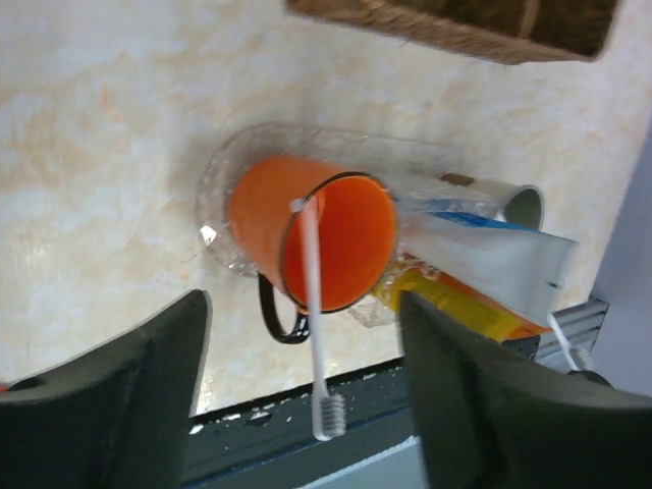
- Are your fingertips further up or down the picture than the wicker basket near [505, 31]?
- Down.
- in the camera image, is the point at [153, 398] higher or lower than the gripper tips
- Lower.
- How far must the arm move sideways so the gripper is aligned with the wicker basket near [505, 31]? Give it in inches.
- Right 5.7 in.
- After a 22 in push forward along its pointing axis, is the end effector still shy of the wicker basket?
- No.
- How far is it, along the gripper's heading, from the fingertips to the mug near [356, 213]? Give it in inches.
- About 5.0 in.
